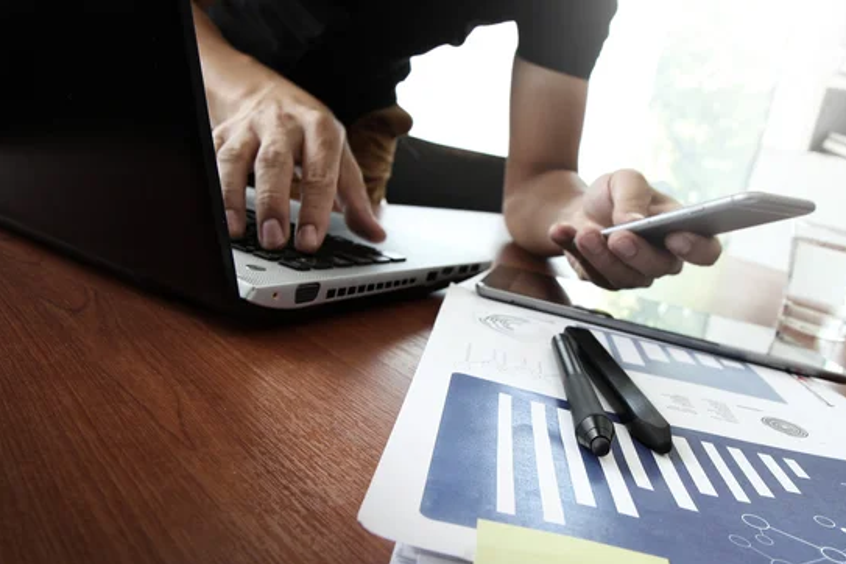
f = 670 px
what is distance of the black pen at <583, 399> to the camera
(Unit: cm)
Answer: 37.8 centimeters.
